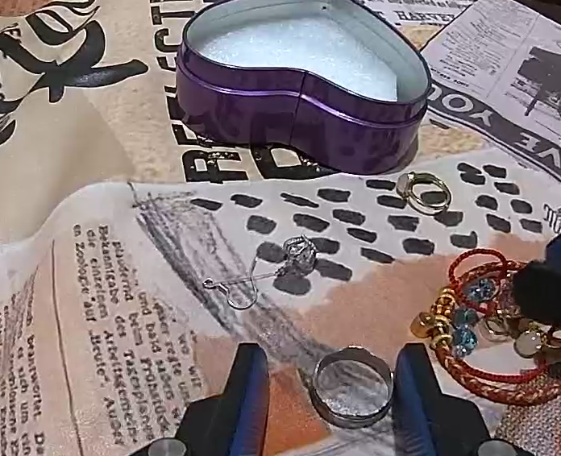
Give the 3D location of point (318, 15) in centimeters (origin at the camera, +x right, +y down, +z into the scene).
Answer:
(1.6, -10.0, 21.9)

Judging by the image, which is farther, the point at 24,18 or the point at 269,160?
the point at 24,18

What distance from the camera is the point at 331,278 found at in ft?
0.487

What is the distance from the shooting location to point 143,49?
222 mm

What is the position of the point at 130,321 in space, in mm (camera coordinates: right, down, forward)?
(-40, 25, 127)

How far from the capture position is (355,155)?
18.4cm

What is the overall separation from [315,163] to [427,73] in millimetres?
59

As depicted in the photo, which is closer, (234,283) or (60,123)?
(234,283)

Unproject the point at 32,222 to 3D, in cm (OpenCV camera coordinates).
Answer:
(-8.8, -0.2, 16.0)

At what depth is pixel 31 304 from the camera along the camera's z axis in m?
0.130

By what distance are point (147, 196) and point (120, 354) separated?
0.058 meters

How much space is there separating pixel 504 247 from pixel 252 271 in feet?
0.310

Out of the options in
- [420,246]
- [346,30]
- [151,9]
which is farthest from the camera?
[151,9]

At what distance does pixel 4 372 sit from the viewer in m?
0.122

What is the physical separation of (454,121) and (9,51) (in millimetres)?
240

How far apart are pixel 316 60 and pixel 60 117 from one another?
10.9 cm

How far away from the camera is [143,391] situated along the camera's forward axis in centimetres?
11.6

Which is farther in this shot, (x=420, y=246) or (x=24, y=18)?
(x=24, y=18)

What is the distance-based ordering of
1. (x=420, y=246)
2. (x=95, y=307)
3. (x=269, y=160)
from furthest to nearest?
(x=269, y=160) > (x=420, y=246) > (x=95, y=307)

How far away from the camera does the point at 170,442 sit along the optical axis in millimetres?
80

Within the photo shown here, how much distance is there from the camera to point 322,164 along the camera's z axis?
0.629 feet

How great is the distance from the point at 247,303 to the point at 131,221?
0.149ft

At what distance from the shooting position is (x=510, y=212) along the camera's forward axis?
182mm
